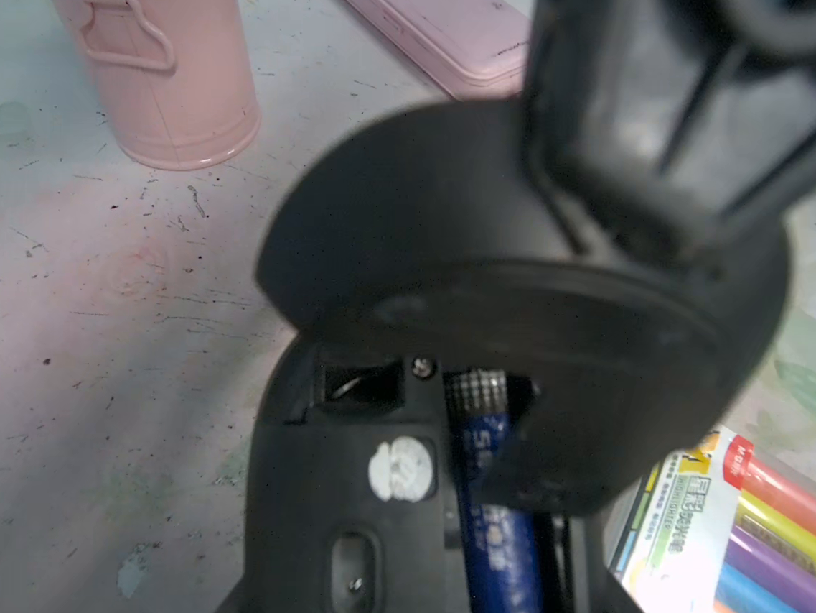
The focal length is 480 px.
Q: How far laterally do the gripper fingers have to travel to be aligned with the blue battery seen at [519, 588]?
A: 1.3cm to the right
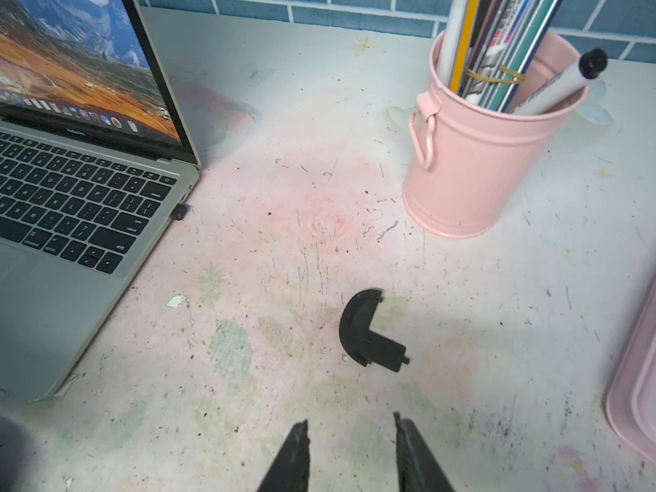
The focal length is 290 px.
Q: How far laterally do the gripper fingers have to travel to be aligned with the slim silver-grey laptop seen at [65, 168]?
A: 29.3cm to the left
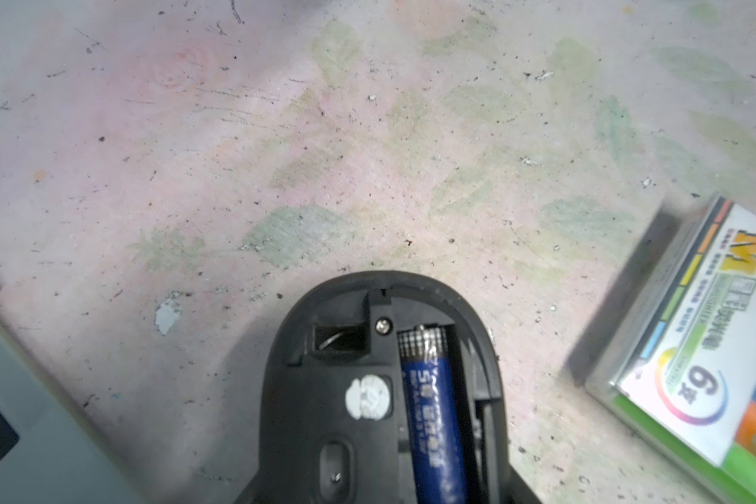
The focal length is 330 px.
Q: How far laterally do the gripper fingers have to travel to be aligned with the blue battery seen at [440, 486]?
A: 1.1cm to the right
